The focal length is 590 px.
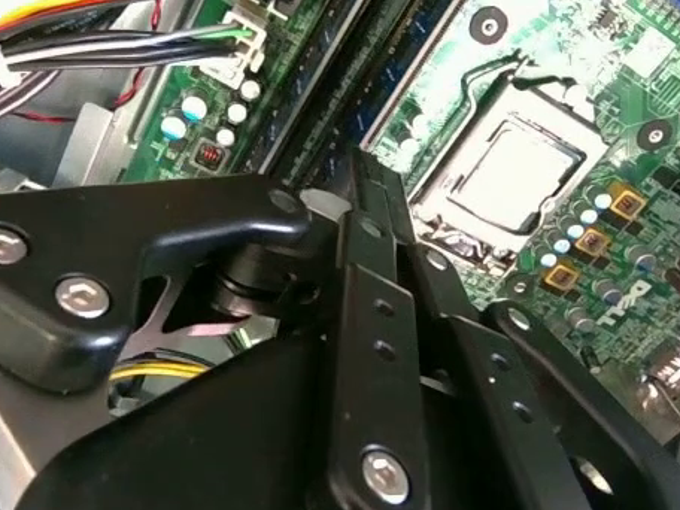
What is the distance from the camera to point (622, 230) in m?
0.23

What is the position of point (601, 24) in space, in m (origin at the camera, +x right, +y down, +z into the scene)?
(0.082, -0.072, 0.184)

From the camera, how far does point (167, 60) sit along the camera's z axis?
138 millimetres

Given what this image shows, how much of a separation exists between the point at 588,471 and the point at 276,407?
0.06 m

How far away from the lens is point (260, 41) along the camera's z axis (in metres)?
0.16

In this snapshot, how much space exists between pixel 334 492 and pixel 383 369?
2.3cm

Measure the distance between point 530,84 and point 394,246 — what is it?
9.9 centimetres

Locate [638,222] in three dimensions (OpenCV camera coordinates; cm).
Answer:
(11.4, -1.2, 22.8)

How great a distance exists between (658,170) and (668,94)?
0.03 metres

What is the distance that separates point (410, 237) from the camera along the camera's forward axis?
0.455ft

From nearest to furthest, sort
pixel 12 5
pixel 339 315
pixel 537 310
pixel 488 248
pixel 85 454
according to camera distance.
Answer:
pixel 85 454, pixel 339 315, pixel 12 5, pixel 488 248, pixel 537 310

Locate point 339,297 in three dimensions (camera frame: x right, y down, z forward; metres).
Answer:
(0.000, 0.007, 0.095)

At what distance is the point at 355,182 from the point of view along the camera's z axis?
0.15 m

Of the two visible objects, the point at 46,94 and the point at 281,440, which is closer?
the point at 281,440

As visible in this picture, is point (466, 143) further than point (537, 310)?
No

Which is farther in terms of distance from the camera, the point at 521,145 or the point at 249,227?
the point at 521,145

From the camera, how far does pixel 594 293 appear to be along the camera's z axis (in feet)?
0.80

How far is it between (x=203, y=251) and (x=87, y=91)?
0.418ft

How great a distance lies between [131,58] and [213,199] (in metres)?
0.05

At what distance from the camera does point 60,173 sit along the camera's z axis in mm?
203

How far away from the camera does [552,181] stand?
0.682ft

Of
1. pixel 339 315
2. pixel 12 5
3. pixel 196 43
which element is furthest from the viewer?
pixel 12 5

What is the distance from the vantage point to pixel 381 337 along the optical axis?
3.51 inches
